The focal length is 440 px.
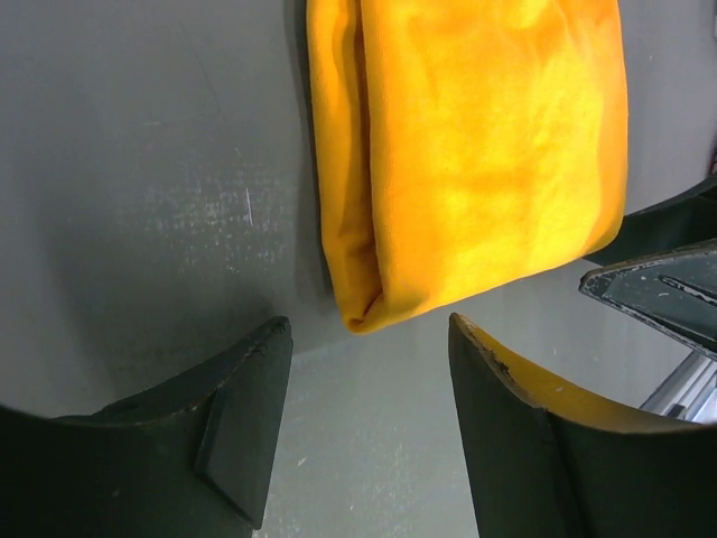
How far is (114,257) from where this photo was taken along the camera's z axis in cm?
11.7

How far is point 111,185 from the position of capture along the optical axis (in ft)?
0.377

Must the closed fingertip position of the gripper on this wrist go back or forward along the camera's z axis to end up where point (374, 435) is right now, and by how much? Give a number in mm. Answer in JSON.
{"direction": "forward", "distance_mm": 43}

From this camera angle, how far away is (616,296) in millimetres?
223

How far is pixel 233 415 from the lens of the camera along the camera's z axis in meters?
0.089

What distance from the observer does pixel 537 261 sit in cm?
19.1

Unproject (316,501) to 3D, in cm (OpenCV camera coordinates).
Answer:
(-1.9, 9.3, 17.5)

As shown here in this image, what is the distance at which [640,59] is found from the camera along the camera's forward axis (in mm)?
331

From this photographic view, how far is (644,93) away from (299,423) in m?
0.365

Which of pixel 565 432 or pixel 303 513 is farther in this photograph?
pixel 303 513

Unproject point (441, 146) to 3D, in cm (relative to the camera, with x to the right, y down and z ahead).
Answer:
(2.7, -4.2, 14.9)

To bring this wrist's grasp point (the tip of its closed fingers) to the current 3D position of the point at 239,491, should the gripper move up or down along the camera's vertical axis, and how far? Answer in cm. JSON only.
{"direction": "down", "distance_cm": 2.8}

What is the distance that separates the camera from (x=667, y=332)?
0.216 metres

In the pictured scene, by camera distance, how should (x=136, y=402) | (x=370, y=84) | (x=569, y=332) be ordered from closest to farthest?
(x=136, y=402) → (x=370, y=84) → (x=569, y=332)

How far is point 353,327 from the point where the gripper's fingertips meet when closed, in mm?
9

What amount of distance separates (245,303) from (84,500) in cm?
9.7

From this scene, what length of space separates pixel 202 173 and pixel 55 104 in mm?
38

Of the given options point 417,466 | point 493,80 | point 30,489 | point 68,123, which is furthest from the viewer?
point 417,466

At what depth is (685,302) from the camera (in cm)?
21.3

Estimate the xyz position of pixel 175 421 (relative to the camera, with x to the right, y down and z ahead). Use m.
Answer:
(-0.028, 0.022, 0.064)

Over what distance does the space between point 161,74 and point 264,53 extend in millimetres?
34

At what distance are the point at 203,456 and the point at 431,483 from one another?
182mm

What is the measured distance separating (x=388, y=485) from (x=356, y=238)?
124 millimetres

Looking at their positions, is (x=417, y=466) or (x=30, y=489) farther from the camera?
(x=417, y=466)

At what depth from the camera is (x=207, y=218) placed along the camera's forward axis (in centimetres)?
13.3

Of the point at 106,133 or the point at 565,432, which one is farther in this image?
the point at 106,133

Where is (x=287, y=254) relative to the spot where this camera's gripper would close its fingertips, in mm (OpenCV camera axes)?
(-28, -24, 3)
